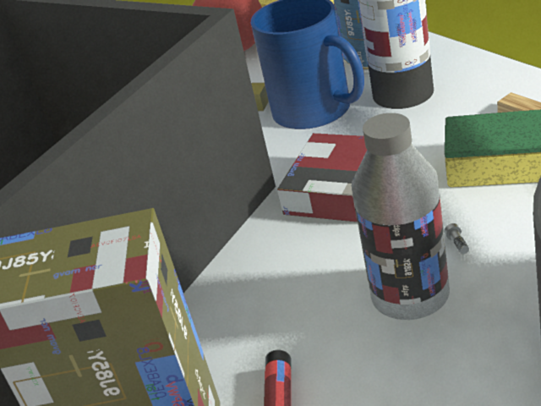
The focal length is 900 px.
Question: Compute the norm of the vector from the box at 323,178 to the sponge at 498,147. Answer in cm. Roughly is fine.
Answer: 14 centimetres

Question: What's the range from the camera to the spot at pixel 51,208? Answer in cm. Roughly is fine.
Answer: 56 centimetres

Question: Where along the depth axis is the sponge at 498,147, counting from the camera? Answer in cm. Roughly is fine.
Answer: 71 centimetres

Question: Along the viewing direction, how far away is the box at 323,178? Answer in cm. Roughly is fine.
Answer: 74 centimetres

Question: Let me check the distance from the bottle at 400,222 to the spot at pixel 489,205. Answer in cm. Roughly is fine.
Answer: 16 centimetres

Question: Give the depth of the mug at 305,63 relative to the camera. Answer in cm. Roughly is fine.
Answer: 82 centimetres

